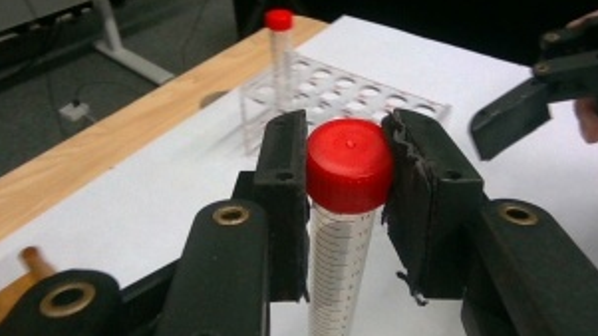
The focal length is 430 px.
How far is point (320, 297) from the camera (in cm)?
12.1
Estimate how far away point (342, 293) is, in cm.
11.7
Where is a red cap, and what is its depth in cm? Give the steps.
Position in the image: (350, 158)
Edges: (349, 120), (349, 211)
Apparent size = 211 - 120 = 91 px
Actual size: about 1.9 cm
Distance from the camera = focal length * actual size / apparent size = 430 * 1.9 / 91 = 9.0 cm
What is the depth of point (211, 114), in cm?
45.2
